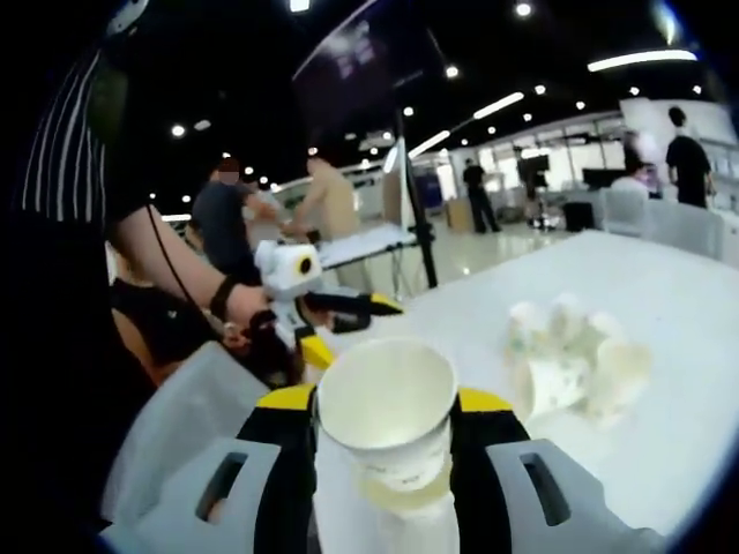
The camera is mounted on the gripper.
Between the spot at (382, 432) and the spot at (351, 476), the greater distance from the camera belongs to the spot at (351, 476).
The spot at (566, 351) lies at roughly 26.0 centimetres from the camera.
From the viewpoint, the spot at (234, 315) is farther than the tilted white paper cup at pixel (387, 418) by approximately 27.0 centimetres.
